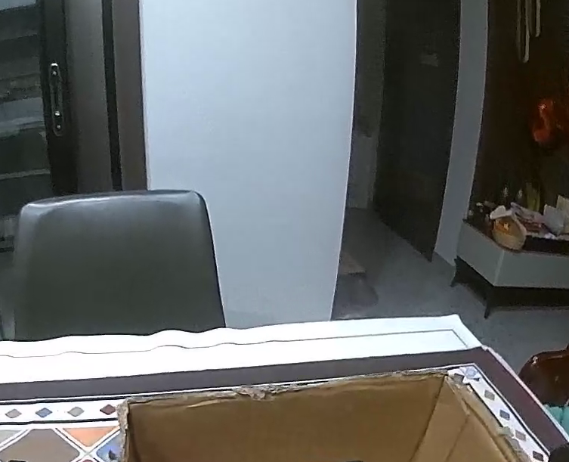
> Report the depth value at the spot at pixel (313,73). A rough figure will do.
1.3 meters
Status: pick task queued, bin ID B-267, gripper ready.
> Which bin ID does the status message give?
B-267
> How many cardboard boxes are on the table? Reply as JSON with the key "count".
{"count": 1}
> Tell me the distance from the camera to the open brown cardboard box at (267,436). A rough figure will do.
0.3 meters
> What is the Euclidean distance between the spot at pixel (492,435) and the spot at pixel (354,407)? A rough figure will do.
0.1 meters
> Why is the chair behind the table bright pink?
It isn't pink; it's dark grey.
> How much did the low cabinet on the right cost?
The photo can't show its price.
